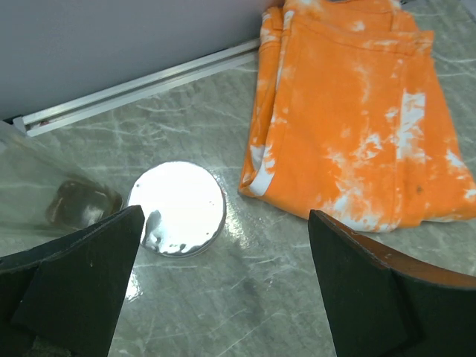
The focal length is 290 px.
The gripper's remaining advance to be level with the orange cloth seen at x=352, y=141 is six inches.
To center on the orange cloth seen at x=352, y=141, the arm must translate right.
